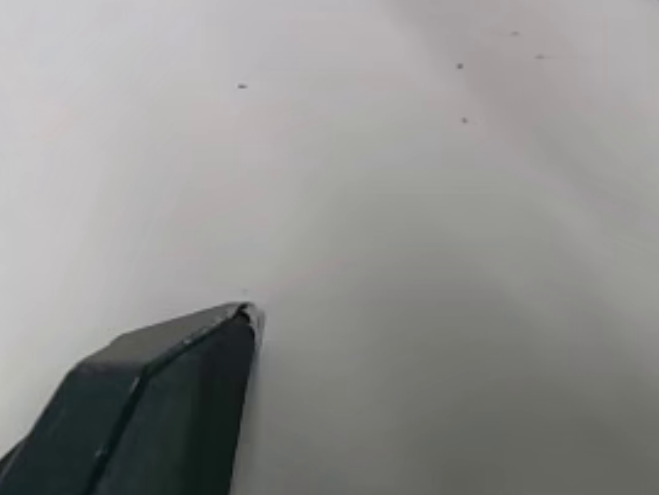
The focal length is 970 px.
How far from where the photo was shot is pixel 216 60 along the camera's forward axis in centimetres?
13.2

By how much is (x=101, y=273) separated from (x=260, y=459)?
0.03m

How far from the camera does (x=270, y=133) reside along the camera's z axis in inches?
4.85

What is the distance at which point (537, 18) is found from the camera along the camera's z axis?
0.419ft

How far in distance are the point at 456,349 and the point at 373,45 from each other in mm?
48

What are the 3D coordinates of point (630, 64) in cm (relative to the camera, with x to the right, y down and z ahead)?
(3.9, -2.4, 12.0)

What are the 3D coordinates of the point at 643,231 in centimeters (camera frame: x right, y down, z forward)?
(3.6, -0.2, 10.7)

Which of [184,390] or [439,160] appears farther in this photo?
[439,160]

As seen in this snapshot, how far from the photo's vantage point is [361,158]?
119mm

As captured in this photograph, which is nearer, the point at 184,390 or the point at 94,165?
the point at 184,390

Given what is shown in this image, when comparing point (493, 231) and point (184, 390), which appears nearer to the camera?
point (184, 390)

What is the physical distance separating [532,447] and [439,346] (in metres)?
0.01

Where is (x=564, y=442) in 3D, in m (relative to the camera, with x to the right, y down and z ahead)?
(0.023, 0.019, 0.093)

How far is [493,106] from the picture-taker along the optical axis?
0.12 meters

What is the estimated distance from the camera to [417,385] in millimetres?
99

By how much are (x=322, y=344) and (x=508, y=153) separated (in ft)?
0.11

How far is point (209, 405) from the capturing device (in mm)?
93

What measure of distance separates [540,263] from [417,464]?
2.8 centimetres

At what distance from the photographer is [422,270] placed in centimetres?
10.9

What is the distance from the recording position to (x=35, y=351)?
10.8cm
